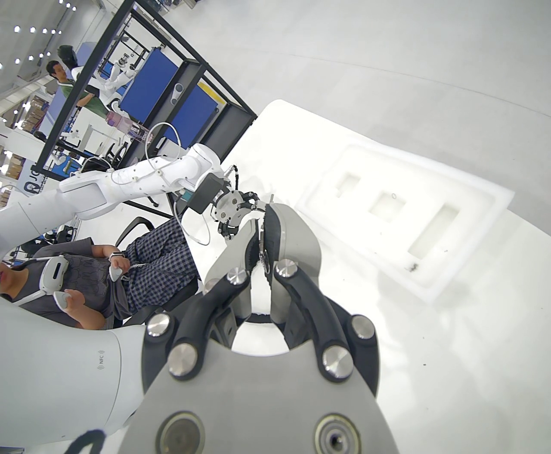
Q1. What's the distance to the point at 196,229 from the camera position?
A1. 742 millimetres

Q2. please estimate depth for the point at 124,416
A2. 400 millimetres

Q3. At what distance from the camera does the point at 445,334 appear?
A3. 290 millimetres

Q4. How far away does the point at 407,244 sit from the point where this was shot?
A4. 333 millimetres

Q5. At what distance from the camera does the point at 316,322 appear?
A5. 66 millimetres

Q6. What's the depth to the point at 222,72?
A6. 2480 millimetres

Q7. What's the distance to the point at 330,187 from the camera position?
A7. 449 millimetres

